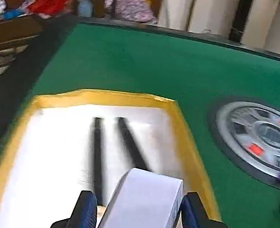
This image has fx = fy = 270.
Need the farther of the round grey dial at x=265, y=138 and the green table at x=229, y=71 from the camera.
It's the green table.

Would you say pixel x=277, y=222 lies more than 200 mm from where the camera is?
yes

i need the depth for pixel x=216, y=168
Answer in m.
0.327 m or so.

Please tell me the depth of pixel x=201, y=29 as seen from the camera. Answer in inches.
That's 93.4 in.

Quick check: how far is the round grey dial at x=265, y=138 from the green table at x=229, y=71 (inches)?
The distance is about 9.4 in.

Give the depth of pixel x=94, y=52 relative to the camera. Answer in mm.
Close to 555 mm.

